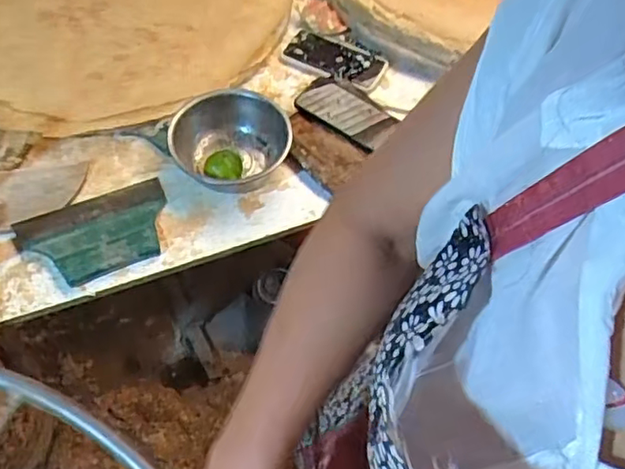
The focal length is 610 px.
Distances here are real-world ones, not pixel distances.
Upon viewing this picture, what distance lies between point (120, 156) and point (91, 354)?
710 mm

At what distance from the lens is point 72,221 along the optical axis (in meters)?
0.799

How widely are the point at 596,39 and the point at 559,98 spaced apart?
2.7 centimetres

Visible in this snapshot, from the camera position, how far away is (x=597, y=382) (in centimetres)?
23.8

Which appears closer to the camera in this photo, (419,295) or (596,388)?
(596,388)

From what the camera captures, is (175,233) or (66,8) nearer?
(175,233)

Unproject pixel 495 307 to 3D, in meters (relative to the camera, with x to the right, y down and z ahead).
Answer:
(0.083, 0.033, 0.281)

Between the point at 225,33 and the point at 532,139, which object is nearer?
the point at 532,139

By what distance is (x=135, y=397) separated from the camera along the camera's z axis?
1.112 metres

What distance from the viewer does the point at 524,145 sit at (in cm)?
26.4

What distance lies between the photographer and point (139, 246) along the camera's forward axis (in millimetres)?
776

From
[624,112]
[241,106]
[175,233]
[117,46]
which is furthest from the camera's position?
[117,46]

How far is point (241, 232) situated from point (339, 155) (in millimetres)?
187

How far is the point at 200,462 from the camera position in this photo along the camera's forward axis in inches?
42.07

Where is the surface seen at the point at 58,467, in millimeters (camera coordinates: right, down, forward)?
(-450, 414, 1058)

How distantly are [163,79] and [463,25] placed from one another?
47.5 cm

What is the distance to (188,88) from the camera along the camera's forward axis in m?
0.902

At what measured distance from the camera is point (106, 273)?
0.759 meters

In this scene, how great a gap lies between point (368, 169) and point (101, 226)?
493 mm

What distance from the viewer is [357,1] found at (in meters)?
1.002

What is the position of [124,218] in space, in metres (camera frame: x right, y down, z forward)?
(-0.253, -0.021, 0.808)

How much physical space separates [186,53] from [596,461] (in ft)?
2.767

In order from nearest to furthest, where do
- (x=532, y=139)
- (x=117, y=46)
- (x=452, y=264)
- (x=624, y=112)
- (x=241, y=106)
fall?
(x=624, y=112) < (x=532, y=139) < (x=452, y=264) < (x=241, y=106) < (x=117, y=46)
